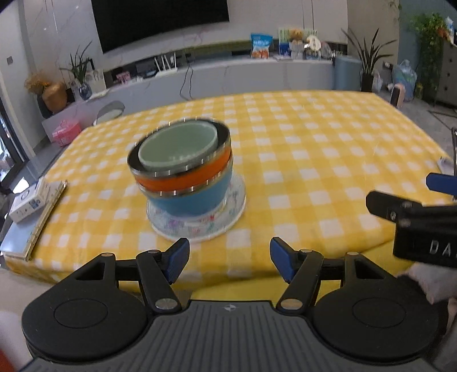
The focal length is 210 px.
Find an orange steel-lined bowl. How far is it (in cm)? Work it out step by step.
Pixel: (205, 172)
Endpoints: (143, 186), (228, 161)
Apparent span = √((228 − 143)² + (186 − 161)²) = 89 px
Actual span ≈ 9.0 cm
Distance = focal length × actual span ÷ apparent span = 210 × 9.0 ÷ 89 = 21.2 cm
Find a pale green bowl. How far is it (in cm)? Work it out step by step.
Pixel: (183, 142)
Endpoints: (140, 161), (216, 128)
Apparent span = √((216 − 140)² + (161 − 128)²) = 83 px
Actual span ≈ 8.7 cm
Distance = focal length × actual span ÷ apparent span = 210 × 8.7 ÷ 83 = 22.0 cm
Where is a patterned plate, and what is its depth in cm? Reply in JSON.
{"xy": [208, 226], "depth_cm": 23.8}
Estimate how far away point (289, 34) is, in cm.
146.1
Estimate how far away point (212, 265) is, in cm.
21.3
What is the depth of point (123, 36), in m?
1.304
